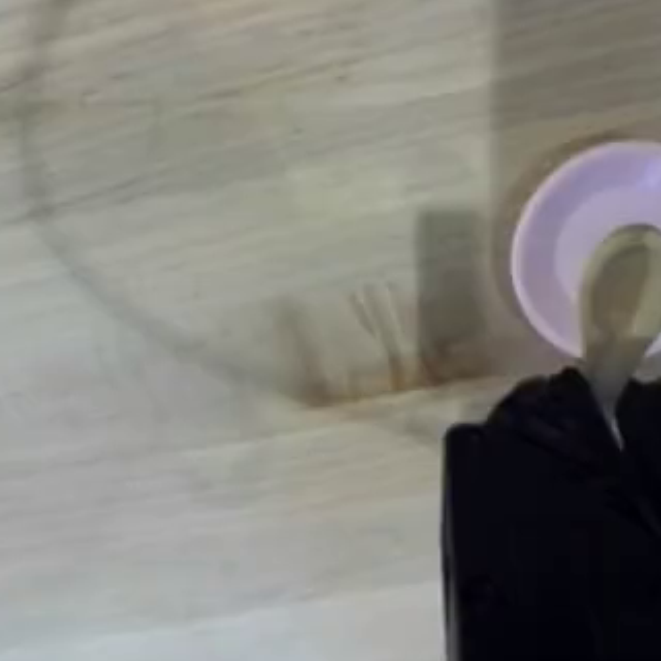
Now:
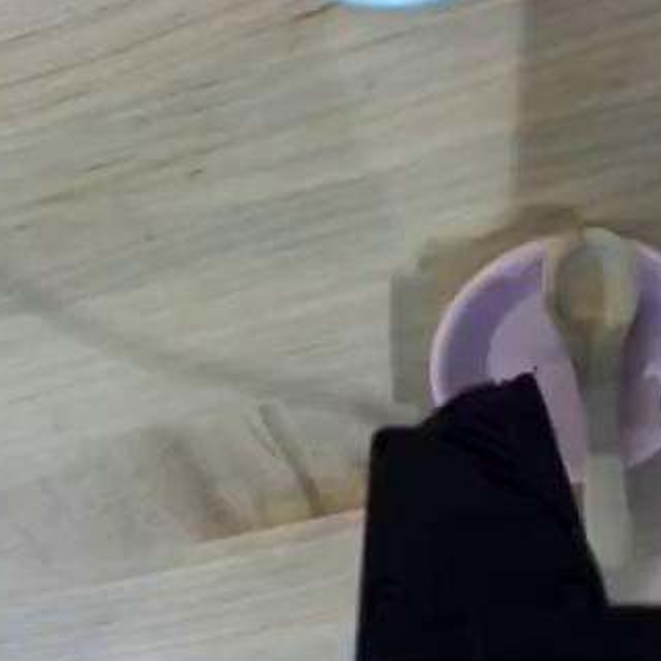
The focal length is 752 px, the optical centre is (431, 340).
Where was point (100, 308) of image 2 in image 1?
[250, 189]
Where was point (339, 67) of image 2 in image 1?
[463, 1]
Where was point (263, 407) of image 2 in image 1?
[368, 286]
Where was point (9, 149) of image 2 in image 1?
[202, 51]
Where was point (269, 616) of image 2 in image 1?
[347, 488]
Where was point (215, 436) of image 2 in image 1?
[326, 310]
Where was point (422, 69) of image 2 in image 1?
[525, 7]
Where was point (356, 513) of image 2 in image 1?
[433, 389]
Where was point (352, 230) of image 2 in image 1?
[458, 134]
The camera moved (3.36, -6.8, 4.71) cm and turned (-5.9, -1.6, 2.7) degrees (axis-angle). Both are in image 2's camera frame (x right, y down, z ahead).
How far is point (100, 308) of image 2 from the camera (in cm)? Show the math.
In image 1: (250, 189)
Lens distortion: small
With the camera's turn undone = (250, 189) rotated by (5.9, 1.6, -2.7) degrees = (259, 116)
Shift in y = 116 − 308 = -192 px
Pixels from centre = 116 − 340 = -224 px
Depth = (focal length × move down − pixels from centre × move ahead) ÷ shift = (752 × (-6.8) − (-224) × 4.71) ÷ (-192) = (-5113.6 − (-1055.04)) ÷ (-192) = -4058.56 ÷ (-192) = 21.1 cm
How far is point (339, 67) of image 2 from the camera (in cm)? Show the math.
In image 1: (463, 1)
Lens distortion: small
With the camera's turn undone = (463, 1) rotated by (5.9, 1.6, -2.7) degrees = (468, -99)
Shift in y = -99 − 67 = -166 px
Pixels from centre = -99 − 340 = -439 px
Depth = (focal length × move down − pixels from centre × move ahead) ÷ shift = (752 × (-6.8) − (-439) × 4.71) ÷ (-166) = (-5113.6 − (-2067.69)) ÷ (-166) = -3045.91 ÷ (-166) = 18.3 cm
